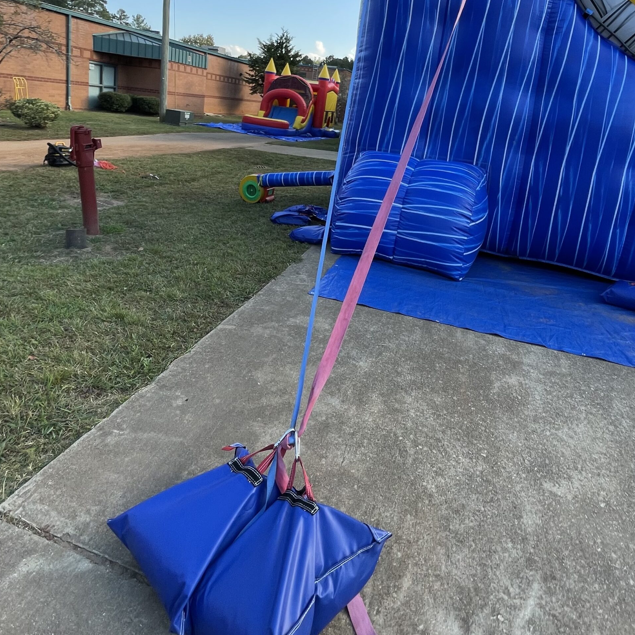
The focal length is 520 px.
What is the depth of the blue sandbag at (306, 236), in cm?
525.0
